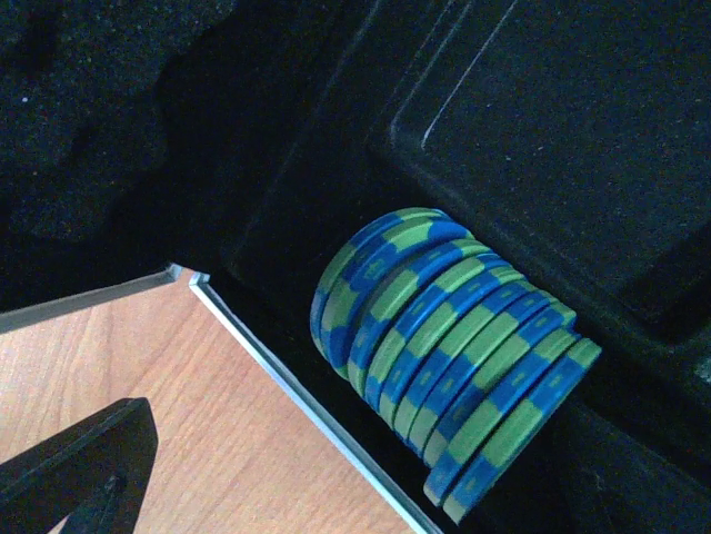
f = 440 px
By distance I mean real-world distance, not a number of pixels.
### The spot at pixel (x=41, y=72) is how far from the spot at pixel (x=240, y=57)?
About 3 cm apart.

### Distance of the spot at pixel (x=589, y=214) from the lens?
That's 9 cm.

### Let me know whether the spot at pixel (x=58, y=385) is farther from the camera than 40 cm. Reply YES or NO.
NO

